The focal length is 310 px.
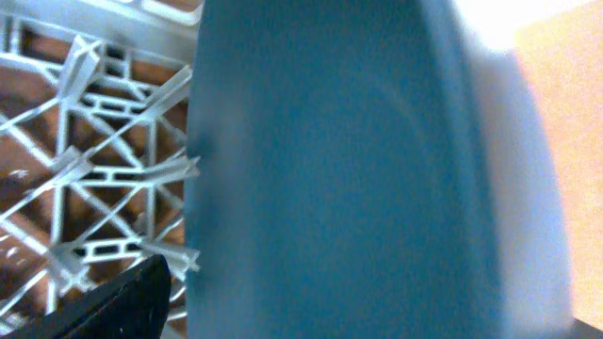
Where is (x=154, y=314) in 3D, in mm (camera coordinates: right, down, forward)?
(-41, 42, 86)

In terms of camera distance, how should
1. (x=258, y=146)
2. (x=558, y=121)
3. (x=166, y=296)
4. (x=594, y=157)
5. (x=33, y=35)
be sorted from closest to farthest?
(x=166, y=296) < (x=258, y=146) < (x=33, y=35) < (x=594, y=157) < (x=558, y=121)

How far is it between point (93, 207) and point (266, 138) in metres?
0.135

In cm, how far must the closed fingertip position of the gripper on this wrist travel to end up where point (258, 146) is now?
8.9

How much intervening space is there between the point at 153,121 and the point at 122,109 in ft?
0.073

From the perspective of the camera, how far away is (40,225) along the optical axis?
183 mm

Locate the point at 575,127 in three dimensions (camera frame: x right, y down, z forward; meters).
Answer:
(0.303, -0.044, 0.331)

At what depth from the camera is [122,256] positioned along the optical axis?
0.692 feet

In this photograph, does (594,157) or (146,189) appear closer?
(146,189)

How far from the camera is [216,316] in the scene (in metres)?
0.167

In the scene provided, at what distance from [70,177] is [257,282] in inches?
5.33

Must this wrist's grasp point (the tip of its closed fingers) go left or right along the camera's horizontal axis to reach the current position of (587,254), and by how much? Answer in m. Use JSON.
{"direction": "right", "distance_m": 0.298}

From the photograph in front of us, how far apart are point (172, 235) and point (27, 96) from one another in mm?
130

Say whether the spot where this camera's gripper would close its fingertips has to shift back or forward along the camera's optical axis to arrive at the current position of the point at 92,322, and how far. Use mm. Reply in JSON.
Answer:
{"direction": "back", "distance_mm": 34}

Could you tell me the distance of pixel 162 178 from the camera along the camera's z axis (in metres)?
0.200

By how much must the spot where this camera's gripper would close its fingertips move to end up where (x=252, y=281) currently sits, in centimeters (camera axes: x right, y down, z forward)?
(-2.5, 2.7, 7.1)

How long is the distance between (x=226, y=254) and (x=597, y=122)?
0.397 m

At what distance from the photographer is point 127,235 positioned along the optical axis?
216mm

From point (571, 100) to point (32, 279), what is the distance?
50.6cm

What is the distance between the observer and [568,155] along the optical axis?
332 millimetres

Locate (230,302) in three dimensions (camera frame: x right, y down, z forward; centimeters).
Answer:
(-3.7, 7.4, 16.7)

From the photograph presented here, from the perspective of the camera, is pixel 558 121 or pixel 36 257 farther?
pixel 558 121

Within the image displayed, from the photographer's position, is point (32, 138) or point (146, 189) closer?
point (32, 138)

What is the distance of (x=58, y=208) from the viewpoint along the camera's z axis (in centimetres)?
18.9

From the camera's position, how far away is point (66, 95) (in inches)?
7.61

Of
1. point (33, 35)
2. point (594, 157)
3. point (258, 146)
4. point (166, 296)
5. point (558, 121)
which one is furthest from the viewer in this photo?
point (558, 121)

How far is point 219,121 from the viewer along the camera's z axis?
17.4 centimetres
